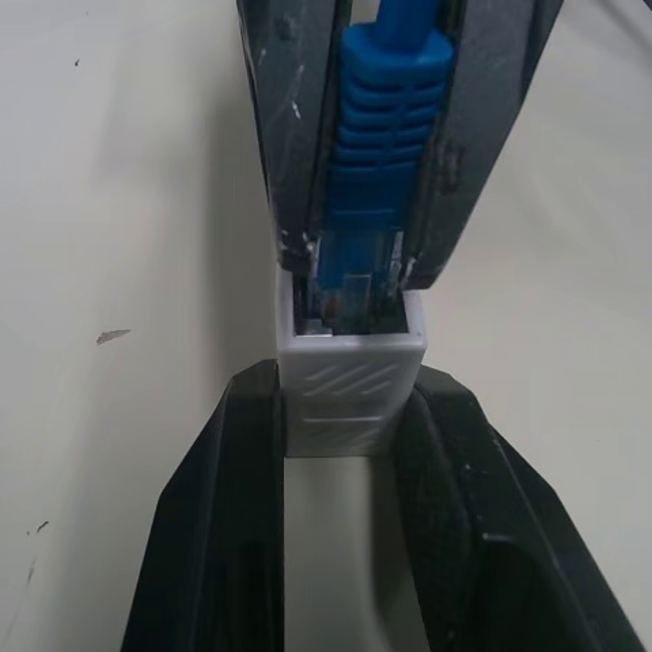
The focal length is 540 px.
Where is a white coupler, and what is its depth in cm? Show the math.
Position in the image: (349, 372)
Endpoints: (279, 365), (420, 365)
Span in pixels = 420 - 279 = 141 px
Actual span ≈ 1.9 cm
Depth = focal length × actual span / span in pixels = 540 × 1.9 / 141 = 7.3 cm
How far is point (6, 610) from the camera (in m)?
0.081
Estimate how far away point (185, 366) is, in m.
0.105
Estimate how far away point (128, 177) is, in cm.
14.0
